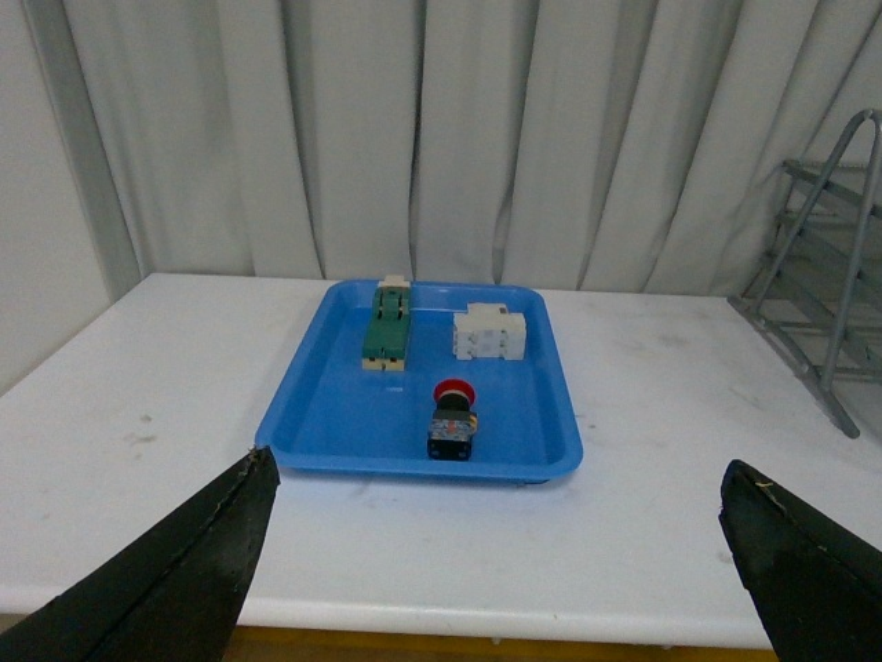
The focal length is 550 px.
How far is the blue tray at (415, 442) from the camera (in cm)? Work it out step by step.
True span ~ 26.1 cm
Edges: (288, 370), (566, 386)
Span in pixels = sqrt((566 - 288)**2 + (386 - 370)**2) = 278 px
Distance from the camera = focal length * true span / span in pixels = 550 * 26.1 / 278 = 51.6 cm
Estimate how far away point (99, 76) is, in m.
0.607
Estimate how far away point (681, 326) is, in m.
0.686
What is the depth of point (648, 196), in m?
0.677
